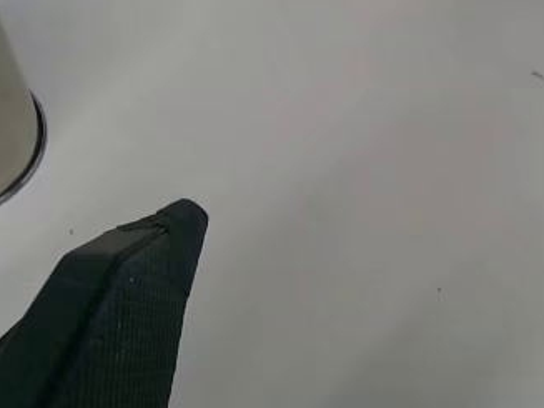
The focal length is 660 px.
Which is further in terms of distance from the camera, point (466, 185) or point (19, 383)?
point (466, 185)

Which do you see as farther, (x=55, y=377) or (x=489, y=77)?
(x=489, y=77)

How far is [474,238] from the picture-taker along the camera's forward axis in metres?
0.211

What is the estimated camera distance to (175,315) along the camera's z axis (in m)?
0.095

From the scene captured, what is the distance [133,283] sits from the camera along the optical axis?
0.079 m

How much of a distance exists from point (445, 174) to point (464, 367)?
2.67 inches

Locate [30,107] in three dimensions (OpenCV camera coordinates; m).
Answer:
(-0.073, -0.030, 0.212)

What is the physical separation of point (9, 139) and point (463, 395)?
0.150 meters

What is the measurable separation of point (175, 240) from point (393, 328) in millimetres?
114

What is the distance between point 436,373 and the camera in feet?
0.618

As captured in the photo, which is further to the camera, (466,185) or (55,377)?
(466,185)

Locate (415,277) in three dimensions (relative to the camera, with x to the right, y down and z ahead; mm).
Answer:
(45, 23, 202)

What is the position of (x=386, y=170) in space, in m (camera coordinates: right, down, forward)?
(0.039, -0.011, 0.222)

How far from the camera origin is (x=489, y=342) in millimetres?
194

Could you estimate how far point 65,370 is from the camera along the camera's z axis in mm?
65

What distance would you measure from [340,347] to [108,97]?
0.370ft

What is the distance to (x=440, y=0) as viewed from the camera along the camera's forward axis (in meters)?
0.270

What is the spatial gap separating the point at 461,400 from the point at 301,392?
4.7 cm

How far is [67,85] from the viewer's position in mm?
228

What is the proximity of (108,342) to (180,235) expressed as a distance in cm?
2.6

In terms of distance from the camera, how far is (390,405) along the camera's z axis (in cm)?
18.2
